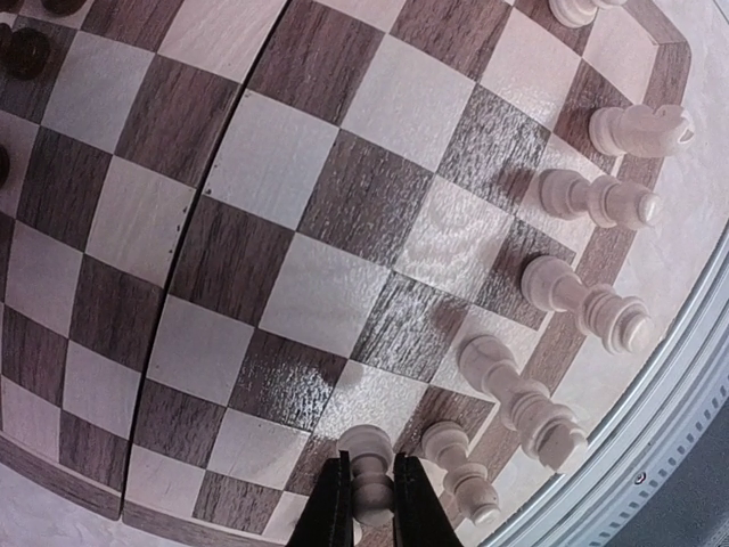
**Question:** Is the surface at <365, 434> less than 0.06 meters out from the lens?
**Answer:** No.

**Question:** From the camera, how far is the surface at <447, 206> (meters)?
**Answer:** 0.115

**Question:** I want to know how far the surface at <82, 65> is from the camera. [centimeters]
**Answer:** 8.5

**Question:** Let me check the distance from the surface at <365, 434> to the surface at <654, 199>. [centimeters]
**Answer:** 9.5

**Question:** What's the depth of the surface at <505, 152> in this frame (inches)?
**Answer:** 4.5

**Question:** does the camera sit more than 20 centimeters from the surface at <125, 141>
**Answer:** No.

